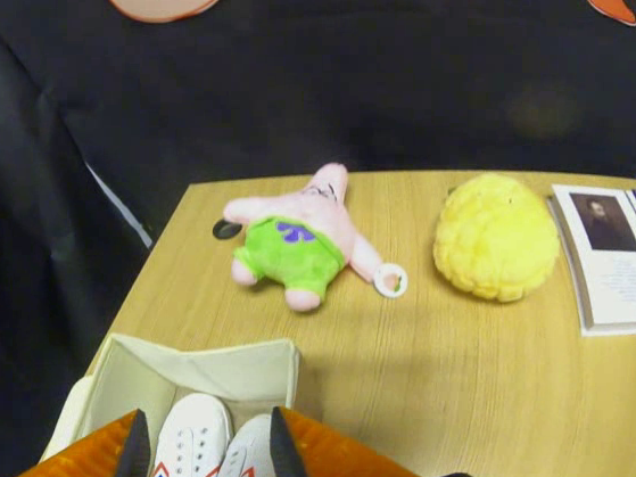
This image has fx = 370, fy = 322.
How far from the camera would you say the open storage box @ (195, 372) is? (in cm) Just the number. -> 37.0
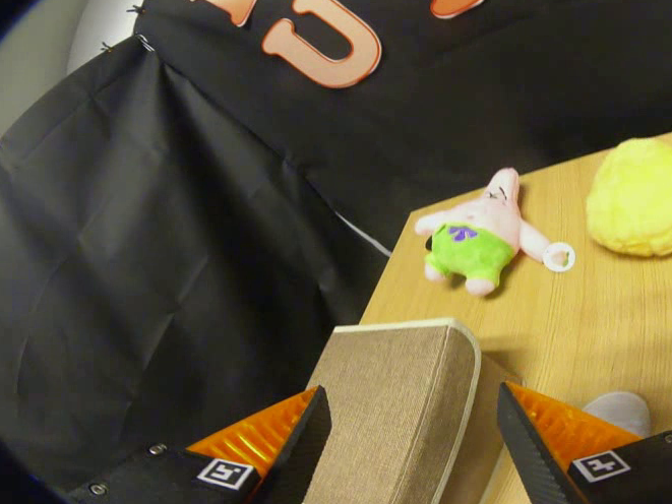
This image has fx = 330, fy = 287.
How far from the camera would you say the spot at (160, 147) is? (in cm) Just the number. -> 96.0
